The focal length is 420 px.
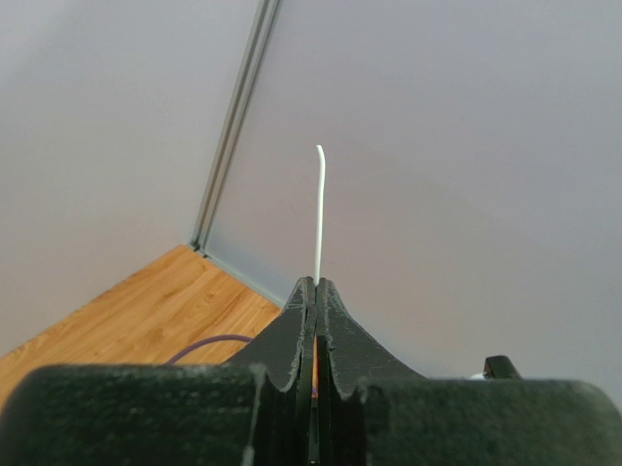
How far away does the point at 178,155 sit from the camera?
0.80 meters

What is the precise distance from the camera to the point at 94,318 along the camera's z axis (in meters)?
0.77

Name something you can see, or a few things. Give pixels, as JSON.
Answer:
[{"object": "white cable", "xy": [319, 213]}]

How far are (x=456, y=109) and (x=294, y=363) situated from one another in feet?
2.37

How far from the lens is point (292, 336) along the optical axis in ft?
0.30

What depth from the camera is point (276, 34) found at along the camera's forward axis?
791 millimetres

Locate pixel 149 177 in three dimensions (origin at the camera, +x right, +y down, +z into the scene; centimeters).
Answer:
(-28.8, -9.9, 75.7)

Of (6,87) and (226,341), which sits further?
(226,341)

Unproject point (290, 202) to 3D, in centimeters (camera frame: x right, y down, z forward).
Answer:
(-4.5, -6.6, 92.7)

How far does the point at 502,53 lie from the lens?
2.149 ft

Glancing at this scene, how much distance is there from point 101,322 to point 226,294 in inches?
10.32

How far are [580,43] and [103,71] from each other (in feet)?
2.20

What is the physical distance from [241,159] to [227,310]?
0.33m

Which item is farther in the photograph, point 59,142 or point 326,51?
point 326,51

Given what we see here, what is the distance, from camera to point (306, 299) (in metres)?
0.12

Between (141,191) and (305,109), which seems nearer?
(141,191)

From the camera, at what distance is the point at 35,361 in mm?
672

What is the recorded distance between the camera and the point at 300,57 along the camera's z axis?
78.9 centimetres
